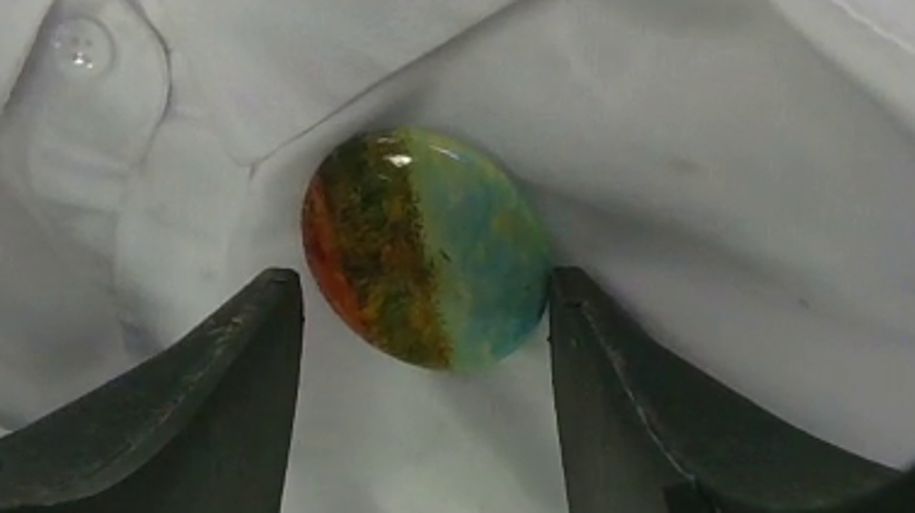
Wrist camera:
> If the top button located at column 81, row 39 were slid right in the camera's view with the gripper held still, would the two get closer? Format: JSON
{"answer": "yes"}
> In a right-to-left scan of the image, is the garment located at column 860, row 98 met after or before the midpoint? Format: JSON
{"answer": "before"}
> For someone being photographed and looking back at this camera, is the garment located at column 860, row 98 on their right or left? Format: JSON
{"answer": "left"}
